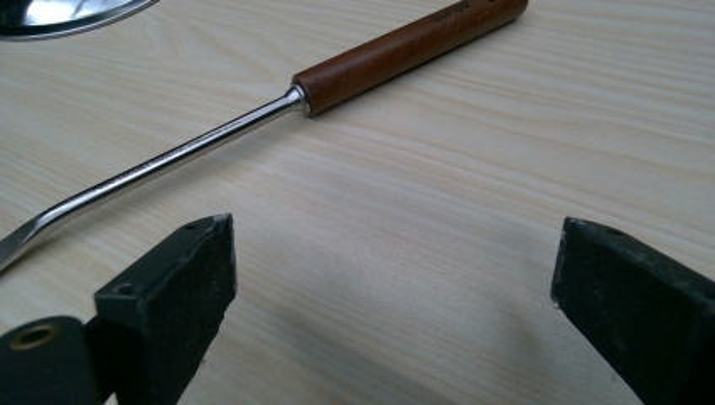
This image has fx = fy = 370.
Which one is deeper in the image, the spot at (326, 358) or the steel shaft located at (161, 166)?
the steel shaft located at (161, 166)
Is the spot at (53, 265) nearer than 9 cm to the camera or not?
nope
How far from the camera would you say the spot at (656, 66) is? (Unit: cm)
16.4 cm
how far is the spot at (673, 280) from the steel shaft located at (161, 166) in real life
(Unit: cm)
14.7 cm
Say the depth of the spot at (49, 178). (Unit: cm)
14.7 cm
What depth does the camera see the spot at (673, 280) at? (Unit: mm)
61 mm
